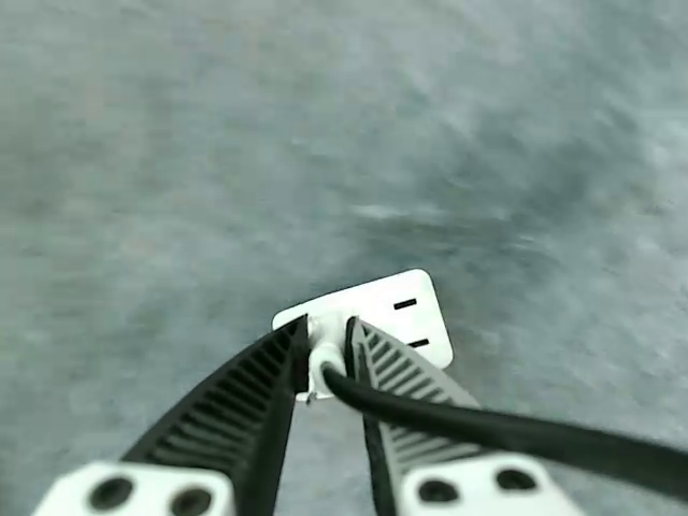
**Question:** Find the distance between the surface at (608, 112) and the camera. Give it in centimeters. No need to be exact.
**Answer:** 14 centimeters

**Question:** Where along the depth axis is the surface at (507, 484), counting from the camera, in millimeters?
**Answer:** 76 millimeters

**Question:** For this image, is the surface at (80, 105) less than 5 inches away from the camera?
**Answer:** Nope

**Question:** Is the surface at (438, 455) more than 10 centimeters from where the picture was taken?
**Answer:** Nope

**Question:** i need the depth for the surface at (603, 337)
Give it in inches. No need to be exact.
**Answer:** 6 inches

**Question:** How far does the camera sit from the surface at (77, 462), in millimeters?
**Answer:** 194 millimeters

